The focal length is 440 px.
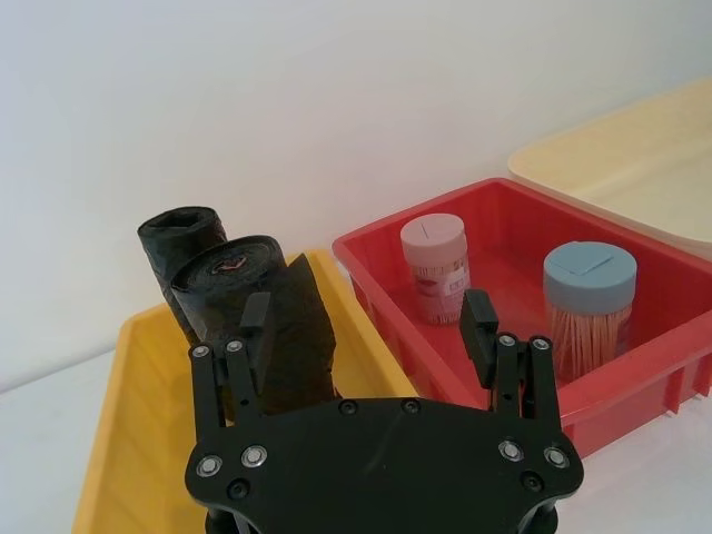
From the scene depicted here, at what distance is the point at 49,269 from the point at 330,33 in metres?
0.333

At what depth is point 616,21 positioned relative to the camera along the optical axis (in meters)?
0.512

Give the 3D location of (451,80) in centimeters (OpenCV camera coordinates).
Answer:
(10.4, -20.3, 47.1)

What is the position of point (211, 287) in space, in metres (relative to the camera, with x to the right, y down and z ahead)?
(-0.061, 0.008, 0.186)

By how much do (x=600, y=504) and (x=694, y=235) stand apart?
1.067 ft

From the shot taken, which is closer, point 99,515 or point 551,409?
point 551,409

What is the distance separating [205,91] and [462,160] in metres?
0.296

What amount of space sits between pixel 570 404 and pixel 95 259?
0.398 metres

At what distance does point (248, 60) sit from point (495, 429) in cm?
37.6

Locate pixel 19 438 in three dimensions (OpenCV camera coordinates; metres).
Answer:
(-0.297, 0.151, 0.384)

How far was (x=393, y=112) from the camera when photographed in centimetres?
46.1

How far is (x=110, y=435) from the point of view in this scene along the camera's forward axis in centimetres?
27.6

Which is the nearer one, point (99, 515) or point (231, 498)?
point (231, 498)

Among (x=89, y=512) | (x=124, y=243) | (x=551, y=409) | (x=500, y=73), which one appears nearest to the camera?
(x=551, y=409)

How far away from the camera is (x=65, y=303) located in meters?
0.406

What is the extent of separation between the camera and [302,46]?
1.302 ft

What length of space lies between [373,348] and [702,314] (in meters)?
0.203

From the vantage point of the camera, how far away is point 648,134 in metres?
0.520

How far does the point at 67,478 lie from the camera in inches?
13.40

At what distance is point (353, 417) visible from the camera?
114mm

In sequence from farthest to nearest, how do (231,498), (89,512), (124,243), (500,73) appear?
(500,73)
(124,243)
(89,512)
(231,498)

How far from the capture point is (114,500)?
0.249 meters
